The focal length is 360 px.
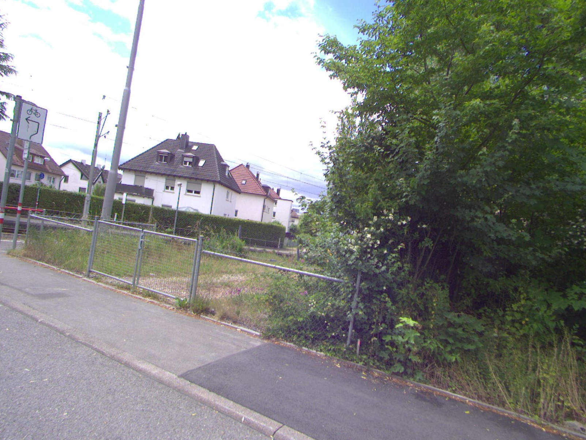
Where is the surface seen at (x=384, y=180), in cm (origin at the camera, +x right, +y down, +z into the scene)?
(121, -50, 484)

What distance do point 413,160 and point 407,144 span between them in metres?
0.34

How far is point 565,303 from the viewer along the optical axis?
14.4 feet

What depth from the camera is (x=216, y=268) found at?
34.2ft

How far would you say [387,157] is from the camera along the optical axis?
528 centimetres

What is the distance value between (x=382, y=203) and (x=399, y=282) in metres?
0.95

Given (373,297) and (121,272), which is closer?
(373,297)

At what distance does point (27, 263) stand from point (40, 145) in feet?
9.92

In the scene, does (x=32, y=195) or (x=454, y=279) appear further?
(x=32, y=195)

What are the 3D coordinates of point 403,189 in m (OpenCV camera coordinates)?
(1.32, -0.35, 4.38)

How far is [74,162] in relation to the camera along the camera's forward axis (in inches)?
2681

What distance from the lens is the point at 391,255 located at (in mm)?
4604

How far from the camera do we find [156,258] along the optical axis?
33.4 ft

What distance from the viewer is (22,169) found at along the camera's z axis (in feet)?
167

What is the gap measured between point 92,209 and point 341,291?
84.2ft

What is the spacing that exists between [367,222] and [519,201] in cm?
179

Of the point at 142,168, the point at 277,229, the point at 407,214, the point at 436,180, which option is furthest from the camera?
the point at 142,168

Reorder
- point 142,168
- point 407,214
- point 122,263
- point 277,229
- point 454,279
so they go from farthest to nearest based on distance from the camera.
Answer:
point 142,168
point 277,229
point 122,263
point 454,279
point 407,214

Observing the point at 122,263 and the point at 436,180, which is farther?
the point at 122,263

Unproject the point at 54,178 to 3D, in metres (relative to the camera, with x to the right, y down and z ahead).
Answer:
(-38.62, -6.54, 57.51)

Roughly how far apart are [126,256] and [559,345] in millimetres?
9217

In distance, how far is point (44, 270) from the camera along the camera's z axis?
7.43 m

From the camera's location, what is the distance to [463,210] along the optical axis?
14.0 ft
